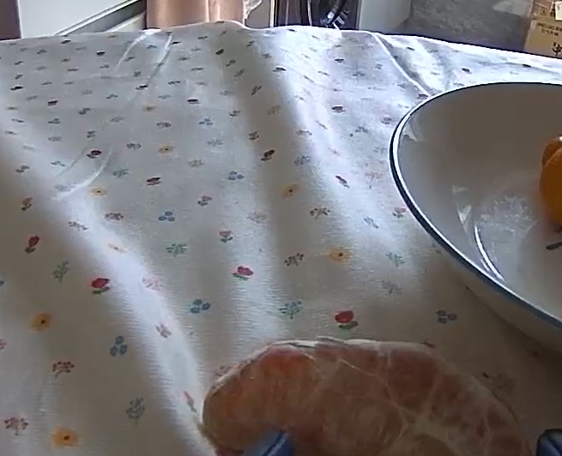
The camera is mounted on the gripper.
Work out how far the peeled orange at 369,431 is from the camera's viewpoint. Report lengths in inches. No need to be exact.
~6 in
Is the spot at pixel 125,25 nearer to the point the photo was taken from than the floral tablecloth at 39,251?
nope
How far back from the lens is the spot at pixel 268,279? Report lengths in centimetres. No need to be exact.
~23 cm
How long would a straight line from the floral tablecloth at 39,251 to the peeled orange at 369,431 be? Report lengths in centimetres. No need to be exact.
~15 cm
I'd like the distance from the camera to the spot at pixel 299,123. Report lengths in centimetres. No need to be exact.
~32 cm
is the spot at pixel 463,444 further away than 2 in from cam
yep
